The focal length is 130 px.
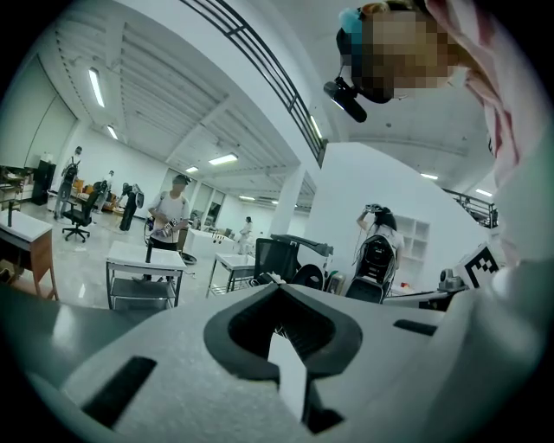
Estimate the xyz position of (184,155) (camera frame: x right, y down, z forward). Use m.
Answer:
(-3.130, -2.213, 3.600)

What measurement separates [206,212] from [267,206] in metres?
2.43

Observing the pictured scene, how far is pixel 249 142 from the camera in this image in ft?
7.93

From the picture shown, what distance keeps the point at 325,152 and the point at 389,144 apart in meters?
3.62

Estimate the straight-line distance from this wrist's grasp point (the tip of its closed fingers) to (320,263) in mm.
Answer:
1367

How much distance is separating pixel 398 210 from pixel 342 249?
128.5cm

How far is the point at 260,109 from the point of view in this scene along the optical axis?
1.27 meters

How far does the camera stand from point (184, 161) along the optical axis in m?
4.11

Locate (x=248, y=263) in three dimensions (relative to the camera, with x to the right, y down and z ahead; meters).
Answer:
(-0.404, 0.599, 1.730)

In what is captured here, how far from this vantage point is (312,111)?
3291mm

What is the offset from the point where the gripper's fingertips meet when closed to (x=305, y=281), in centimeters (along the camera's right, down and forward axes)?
(24.7, 50.6, 99.6)

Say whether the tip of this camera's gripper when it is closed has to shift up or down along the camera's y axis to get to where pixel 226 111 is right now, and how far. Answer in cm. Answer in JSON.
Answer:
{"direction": "up", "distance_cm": 180.0}

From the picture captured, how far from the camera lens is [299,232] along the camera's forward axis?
15.979ft

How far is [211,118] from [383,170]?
332.1 cm

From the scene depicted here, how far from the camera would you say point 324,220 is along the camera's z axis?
263.7 centimetres

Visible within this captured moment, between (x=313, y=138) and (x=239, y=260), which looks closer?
(x=239, y=260)

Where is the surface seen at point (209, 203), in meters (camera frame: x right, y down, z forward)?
(-2.717, -0.673, 4.899)

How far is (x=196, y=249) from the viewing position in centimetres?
336.4

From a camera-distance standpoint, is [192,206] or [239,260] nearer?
[239,260]

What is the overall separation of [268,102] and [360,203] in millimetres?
2320

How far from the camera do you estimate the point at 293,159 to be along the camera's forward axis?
2181 mm

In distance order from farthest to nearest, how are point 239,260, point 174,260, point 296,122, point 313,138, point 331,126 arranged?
point 331,126, point 313,138, point 296,122, point 239,260, point 174,260

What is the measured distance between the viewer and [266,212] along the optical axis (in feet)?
16.45

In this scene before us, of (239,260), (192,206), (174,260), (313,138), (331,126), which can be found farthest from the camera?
(192,206)

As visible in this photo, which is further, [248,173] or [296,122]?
[248,173]

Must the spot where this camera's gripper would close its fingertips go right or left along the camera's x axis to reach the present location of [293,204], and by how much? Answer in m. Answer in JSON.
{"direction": "right", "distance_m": 0.285}

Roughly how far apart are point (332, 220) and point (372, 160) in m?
1.65
